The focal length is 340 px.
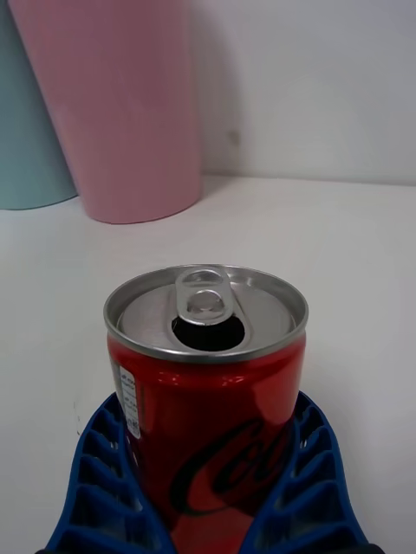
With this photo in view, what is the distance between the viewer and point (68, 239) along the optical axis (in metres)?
0.355

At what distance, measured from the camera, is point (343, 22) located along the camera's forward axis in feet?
1.065

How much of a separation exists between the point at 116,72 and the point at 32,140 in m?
0.160

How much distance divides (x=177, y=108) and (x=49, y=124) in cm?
16.7

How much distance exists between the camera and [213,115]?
42.2 centimetres

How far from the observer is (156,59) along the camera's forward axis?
28.9 cm

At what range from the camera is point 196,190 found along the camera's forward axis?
15.33 inches

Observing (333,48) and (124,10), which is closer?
(124,10)

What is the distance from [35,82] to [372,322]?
403 millimetres

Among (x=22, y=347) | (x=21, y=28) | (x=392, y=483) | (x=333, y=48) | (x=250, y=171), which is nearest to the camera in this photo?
(x=392, y=483)

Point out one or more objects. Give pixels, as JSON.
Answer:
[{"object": "aluminum can", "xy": [207, 381]}]

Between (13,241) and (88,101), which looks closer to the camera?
(88,101)

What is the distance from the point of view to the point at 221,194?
410 millimetres

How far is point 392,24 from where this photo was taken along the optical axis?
0.314m

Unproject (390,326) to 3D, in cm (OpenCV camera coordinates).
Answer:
(11.8, 3.0, 21.4)

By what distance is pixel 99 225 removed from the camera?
1.223ft

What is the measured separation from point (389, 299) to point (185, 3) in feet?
1.002

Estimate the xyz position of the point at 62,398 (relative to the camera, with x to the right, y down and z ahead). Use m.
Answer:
(-0.081, 0.069, 0.195)
